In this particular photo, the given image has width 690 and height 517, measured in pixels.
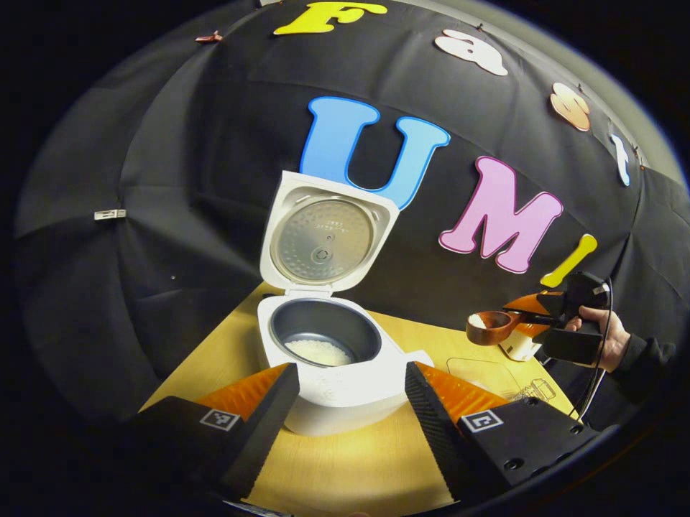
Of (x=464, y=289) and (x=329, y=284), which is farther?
(x=464, y=289)

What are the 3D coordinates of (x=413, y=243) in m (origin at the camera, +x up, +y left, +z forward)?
(0.045, -0.179, 0.583)

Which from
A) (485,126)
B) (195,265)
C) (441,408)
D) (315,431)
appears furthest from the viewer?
(195,265)

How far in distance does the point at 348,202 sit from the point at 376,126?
0.24m

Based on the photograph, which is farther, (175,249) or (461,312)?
(461,312)

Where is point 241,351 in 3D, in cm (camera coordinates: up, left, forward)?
(-22.4, 22.4, 42.2)

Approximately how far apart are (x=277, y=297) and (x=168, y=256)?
1.333ft

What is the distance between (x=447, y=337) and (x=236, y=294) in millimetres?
769

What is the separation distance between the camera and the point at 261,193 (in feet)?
1.74

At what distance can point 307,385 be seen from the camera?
0.21m

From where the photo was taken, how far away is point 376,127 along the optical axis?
1.428ft

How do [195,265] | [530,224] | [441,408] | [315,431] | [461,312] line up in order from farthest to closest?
[461,312]
[195,265]
[530,224]
[315,431]
[441,408]

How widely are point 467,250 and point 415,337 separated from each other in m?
0.35

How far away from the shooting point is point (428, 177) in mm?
486

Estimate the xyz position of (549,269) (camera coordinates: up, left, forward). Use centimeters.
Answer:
(-3.8, -70.4, 56.2)

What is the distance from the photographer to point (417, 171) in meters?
0.48

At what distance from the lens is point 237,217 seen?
0.57m

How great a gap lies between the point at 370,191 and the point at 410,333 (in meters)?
0.51

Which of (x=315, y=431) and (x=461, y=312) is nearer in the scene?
(x=315, y=431)

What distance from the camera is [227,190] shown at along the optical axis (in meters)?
0.53

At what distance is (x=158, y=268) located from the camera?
1.662 ft

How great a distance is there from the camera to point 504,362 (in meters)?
0.61

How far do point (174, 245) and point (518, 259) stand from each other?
1026 mm
